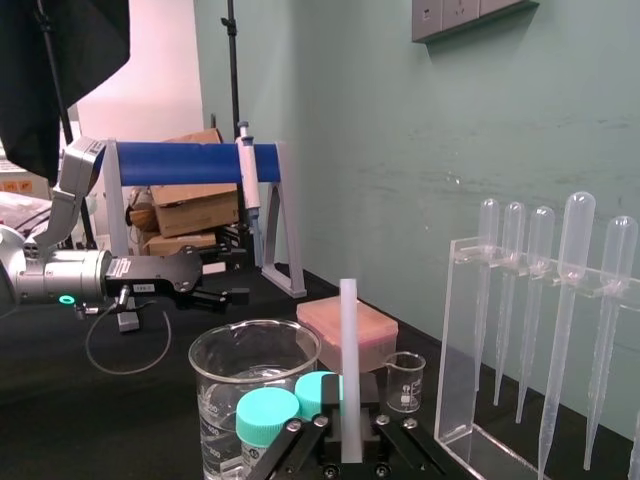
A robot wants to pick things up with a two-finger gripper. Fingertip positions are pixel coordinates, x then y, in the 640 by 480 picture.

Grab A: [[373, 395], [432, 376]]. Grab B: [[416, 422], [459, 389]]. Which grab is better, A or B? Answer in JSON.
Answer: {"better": "A", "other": "misses"}

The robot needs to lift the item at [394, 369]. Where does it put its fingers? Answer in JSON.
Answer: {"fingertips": [[373, 382], [433, 389]]}

